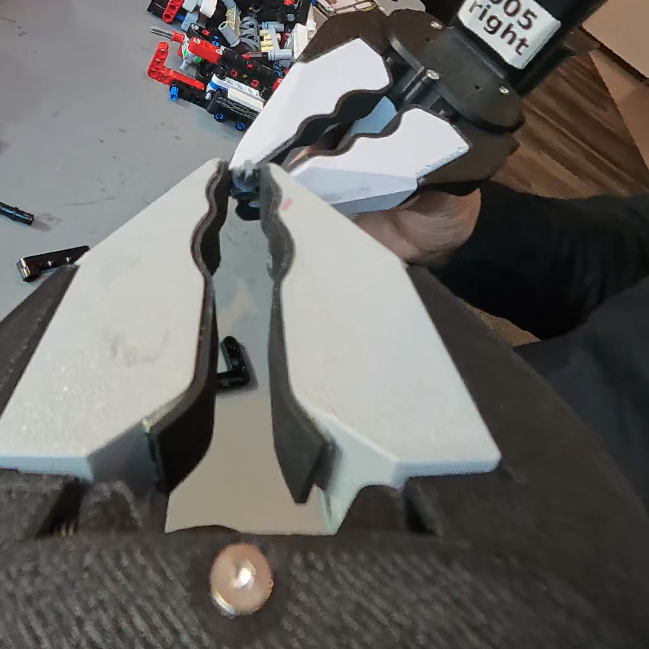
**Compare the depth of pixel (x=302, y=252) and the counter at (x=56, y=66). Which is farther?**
The counter at (x=56, y=66)

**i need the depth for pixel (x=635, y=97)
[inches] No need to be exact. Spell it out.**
One hundred ninety-three inches

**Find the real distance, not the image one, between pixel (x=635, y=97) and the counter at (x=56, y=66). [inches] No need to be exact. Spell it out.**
Two hundred thirty-one inches

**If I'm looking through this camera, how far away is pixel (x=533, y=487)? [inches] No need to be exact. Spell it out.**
Three inches

